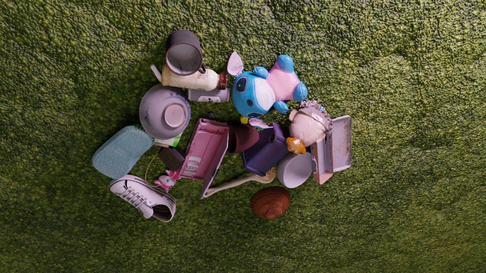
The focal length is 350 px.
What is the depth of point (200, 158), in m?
0.971
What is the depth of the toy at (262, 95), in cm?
91.5
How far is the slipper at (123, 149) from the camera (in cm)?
99.2
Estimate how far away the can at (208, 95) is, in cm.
93.1
